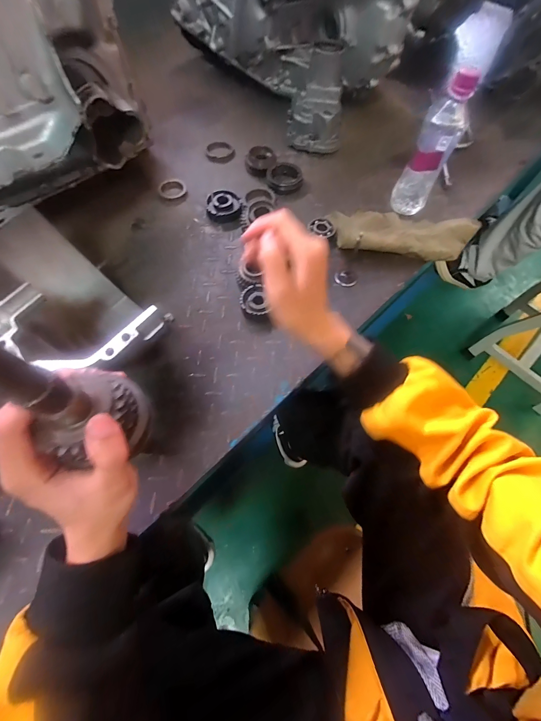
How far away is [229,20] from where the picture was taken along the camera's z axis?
0.591m

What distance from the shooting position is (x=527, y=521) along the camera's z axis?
23.1 cm

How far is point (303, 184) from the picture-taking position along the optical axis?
1.929ft

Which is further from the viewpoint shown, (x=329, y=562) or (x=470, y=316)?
(x=470, y=316)

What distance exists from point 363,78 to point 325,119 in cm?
18.3

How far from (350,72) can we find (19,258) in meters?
0.756

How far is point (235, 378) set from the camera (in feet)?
1.376

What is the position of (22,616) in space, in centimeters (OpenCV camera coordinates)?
(-18.7, 19.3, 21.9)

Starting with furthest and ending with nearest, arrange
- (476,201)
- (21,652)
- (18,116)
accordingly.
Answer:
1. (476,201)
2. (18,116)
3. (21,652)

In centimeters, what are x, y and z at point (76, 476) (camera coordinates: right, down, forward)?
(-12.6, 7.5, 18.9)

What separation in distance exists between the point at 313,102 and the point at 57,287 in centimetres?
60.6

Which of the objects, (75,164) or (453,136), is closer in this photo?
(453,136)

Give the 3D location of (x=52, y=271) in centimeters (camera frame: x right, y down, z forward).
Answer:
(-30.9, -12.7, 41.2)

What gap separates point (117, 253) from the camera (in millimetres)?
504

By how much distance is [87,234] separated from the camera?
511 millimetres

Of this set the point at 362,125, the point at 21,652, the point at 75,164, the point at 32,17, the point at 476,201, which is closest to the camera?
the point at 21,652

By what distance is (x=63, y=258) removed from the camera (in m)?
0.420

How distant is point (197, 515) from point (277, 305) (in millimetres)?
822

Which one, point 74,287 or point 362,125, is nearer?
point 74,287

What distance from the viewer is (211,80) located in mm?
753

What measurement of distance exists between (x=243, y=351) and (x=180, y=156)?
0.475m

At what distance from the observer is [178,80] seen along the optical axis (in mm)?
742

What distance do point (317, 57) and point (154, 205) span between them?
1.414 feet
